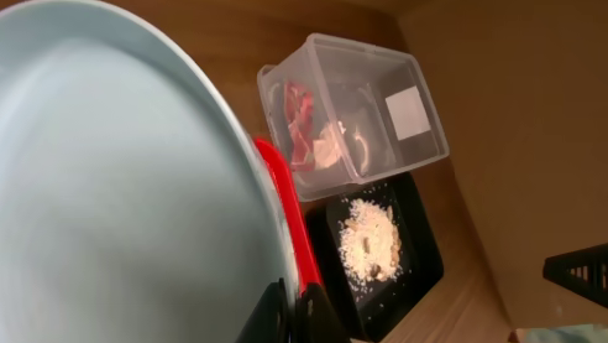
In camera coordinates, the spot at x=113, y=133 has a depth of 6.4 in.
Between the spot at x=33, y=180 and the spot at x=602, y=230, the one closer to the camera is the spot at x=33, y=180.
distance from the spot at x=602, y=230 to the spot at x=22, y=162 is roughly 36.0 in
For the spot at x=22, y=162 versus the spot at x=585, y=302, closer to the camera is the spot at x=22, y=162.
